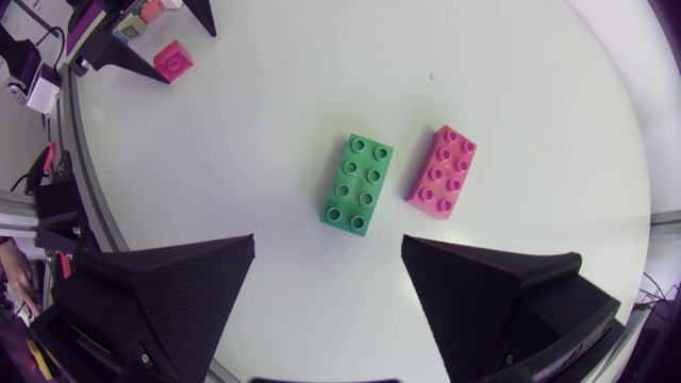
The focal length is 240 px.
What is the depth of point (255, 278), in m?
0.168
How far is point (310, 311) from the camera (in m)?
0.163
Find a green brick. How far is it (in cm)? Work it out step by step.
Position in the image: (367, 154)
Edges: (341, 229), (373, 141)
Size in pixels = sqrt((373 - 341)^2 + (229 - 141)^2) = 94 px
Actual size ≈ 6.3 cm
Depth = focal length * actual size / size in pixels = 240 * 6.3 / 94 = 16.1 cm
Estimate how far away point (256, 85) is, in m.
0.192
